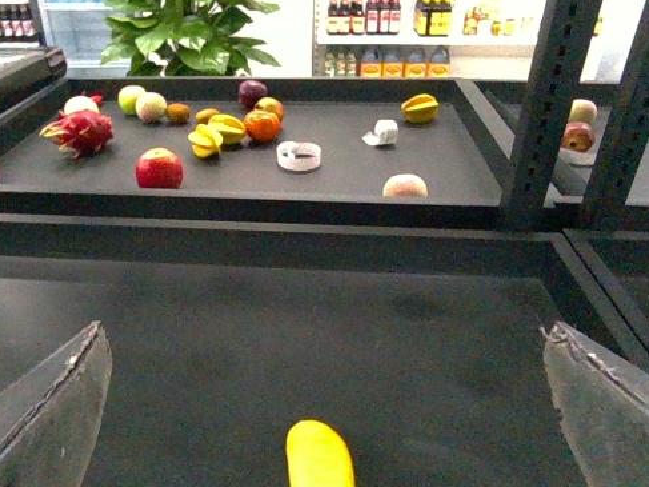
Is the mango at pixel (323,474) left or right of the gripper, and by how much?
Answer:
For the mango at pixel (323,474): 3.8 centimeters to the right.
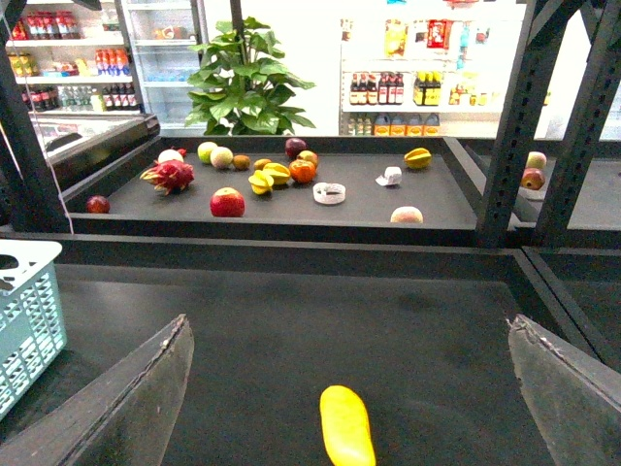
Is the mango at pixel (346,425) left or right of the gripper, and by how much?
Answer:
For the mango at pixel (346,425): 3.7 centimeters to the right.
